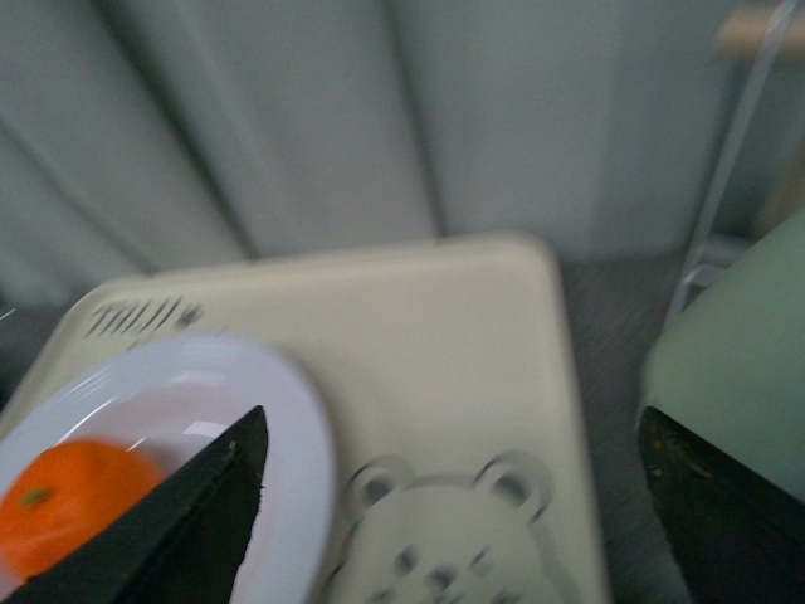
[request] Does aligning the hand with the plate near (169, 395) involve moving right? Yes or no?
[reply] No
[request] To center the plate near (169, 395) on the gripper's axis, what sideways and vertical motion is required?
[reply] 6.3 in to the left, 5.6 in down
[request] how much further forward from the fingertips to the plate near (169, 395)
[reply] 6.9 in
